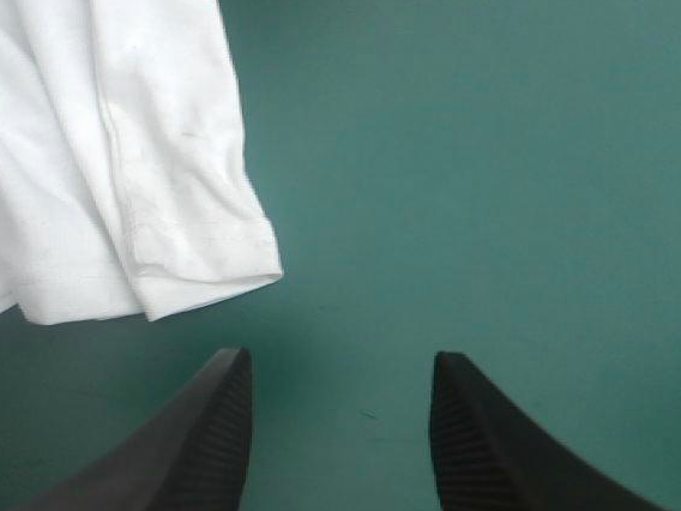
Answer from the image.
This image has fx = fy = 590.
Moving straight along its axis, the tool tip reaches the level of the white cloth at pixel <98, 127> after 13.4 cm.
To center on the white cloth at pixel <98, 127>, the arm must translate left.
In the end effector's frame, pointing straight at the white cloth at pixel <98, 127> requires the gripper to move up.
